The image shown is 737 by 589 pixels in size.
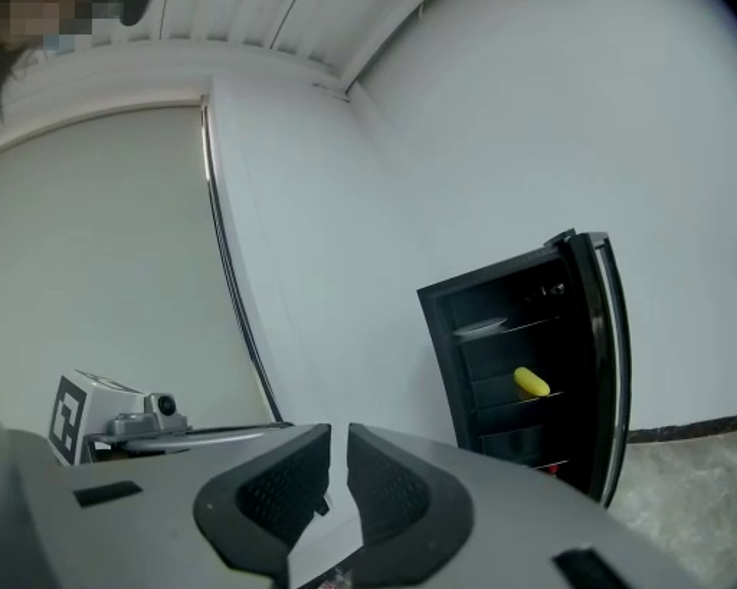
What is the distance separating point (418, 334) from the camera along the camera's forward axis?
1099mm

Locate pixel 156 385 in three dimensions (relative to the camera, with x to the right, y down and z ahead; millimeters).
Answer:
(-758, 309, 524)

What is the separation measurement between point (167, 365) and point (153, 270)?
38.8 centimetres

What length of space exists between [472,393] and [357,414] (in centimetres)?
45.9

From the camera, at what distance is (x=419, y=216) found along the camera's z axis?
1309 mm

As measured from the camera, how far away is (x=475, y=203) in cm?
110.5

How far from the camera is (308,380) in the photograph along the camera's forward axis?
0.693 metres

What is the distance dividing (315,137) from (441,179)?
2.477ft

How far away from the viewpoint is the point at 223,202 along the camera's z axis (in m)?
0.756

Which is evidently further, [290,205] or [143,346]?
[290,205]

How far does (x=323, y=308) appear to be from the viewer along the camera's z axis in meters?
0.815

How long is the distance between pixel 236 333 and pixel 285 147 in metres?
0.930

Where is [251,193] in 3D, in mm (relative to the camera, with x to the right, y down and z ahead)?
(-458, -416, 768)

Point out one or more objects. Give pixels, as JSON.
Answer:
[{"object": "fridge door", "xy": [609, 373]}]

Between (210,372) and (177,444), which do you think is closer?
(177,444)

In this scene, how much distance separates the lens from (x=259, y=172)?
823 mm

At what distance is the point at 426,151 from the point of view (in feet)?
4.012

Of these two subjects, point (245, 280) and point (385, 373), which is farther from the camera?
point (385, 373)
